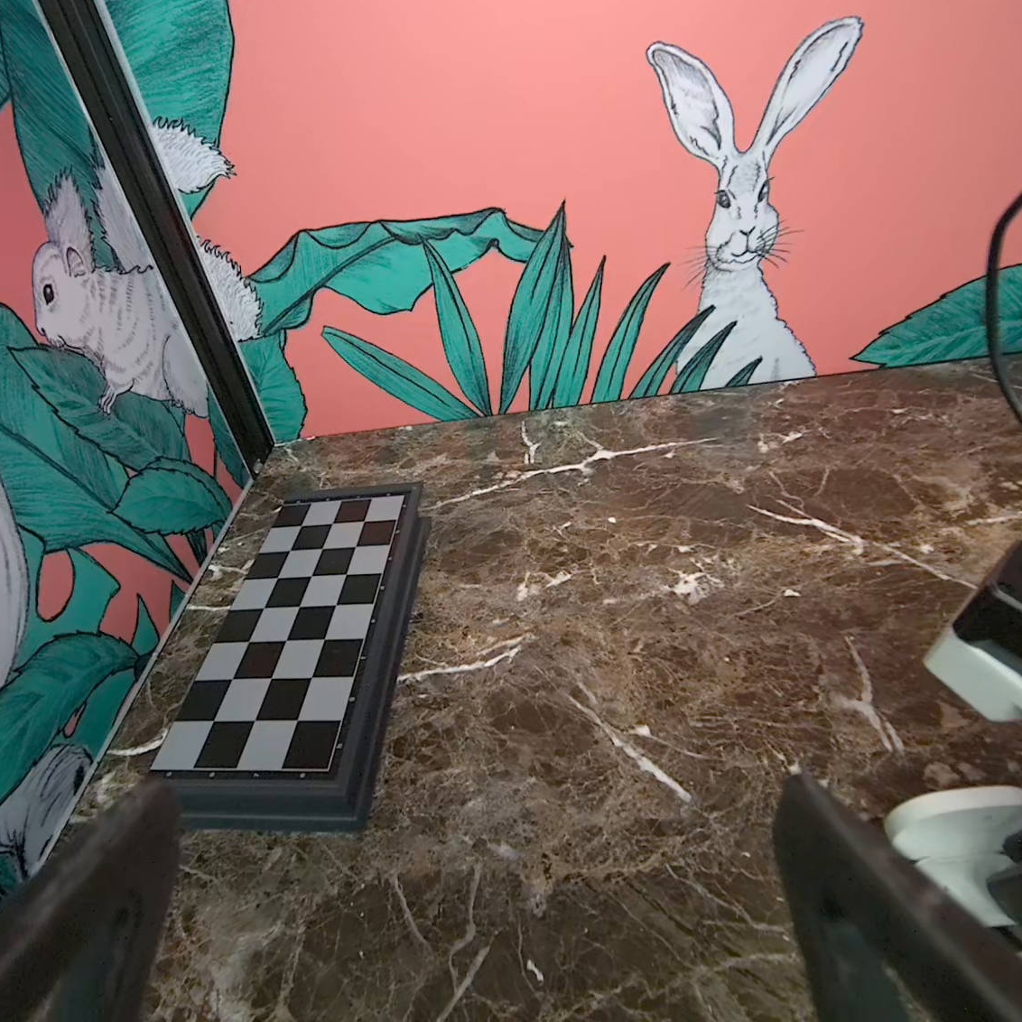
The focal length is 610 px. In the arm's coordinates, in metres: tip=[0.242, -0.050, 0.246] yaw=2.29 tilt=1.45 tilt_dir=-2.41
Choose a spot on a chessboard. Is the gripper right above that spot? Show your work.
Chessboard: pixel (273, 745)
Spot straight below the gripper: below the picture
Gap right in the picture: about -0.142 m
Gap up in the picture: about 0.158 m
Picture right, in the arm's axes = (cos(yaw), sin(yaw)) = (cos(2.29), sin(2.29)) = (-0.659, 0.752)
Picture up, in the arm's axes = (-sin(yaw), cos(yaw)) = (-0.752, -0.659)
Move = gap right * picture right + gap up * picture up = -0.142 * (-0.659, 0.752) + 0.158 * (-0.752, -0.659) = (-0.025, -0.211) m
New position = tip + move = (0.242, -0.050) + (-0.025, -0.211) = (0.217, -0.261) m
Length of the move = sqrt((-0.025)^2 + (-0.211)^2) = 0.212 m
Lined up (within 0.02 m)? 0.212 >= 0.02, so no
